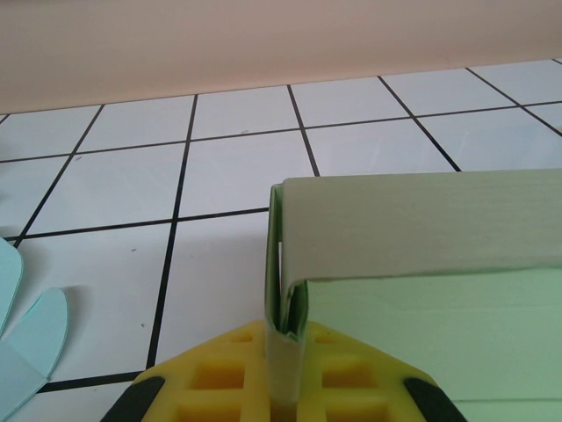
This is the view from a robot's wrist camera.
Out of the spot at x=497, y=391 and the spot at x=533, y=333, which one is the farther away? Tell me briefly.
Farther: the spot at x=497, y=391

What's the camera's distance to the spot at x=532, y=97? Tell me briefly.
32.1 cm.

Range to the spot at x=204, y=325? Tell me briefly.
I'd estimate 16.8 cm.

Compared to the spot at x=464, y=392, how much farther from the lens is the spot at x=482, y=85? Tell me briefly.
The gap is 22.6 cm.

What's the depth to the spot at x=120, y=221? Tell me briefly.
Approximately 22.9 cm.

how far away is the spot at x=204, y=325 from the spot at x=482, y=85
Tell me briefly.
Somewhere around 35.2 cm.

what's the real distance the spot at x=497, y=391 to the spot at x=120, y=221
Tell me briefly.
Just about 21.9 cm.

